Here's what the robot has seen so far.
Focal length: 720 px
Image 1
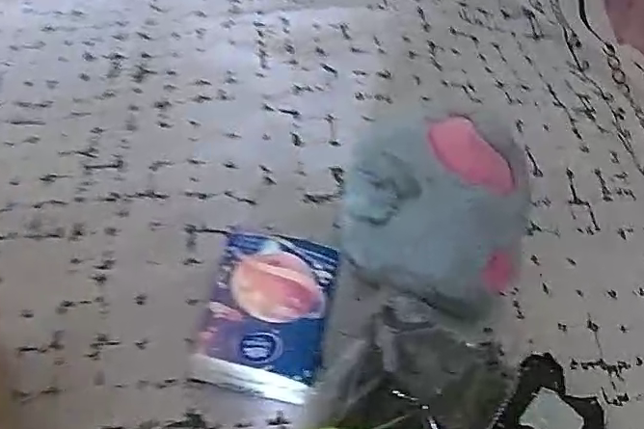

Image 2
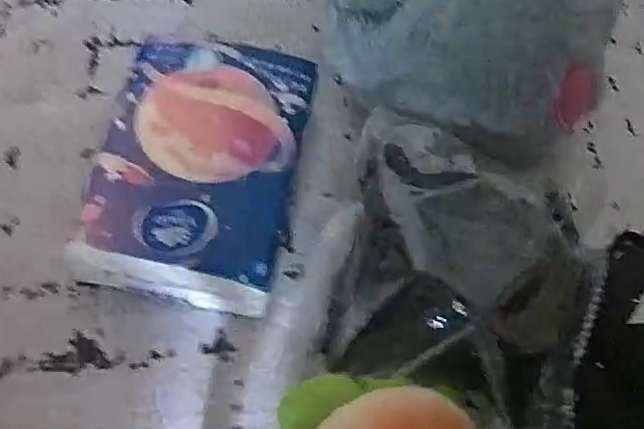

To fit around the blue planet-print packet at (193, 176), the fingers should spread 5.1 centimeters.
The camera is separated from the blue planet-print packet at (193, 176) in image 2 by 17.3 centimeters.
